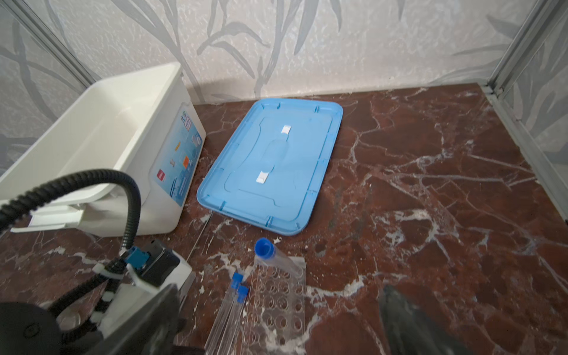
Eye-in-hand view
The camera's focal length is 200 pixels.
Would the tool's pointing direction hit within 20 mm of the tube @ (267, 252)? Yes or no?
no
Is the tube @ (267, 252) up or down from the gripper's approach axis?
down
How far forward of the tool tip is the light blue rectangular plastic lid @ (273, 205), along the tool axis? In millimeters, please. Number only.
258
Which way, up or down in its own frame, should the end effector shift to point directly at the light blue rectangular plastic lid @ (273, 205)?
down
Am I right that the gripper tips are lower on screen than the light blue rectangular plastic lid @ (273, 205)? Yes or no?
yes
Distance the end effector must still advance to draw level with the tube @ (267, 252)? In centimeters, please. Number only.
7.0
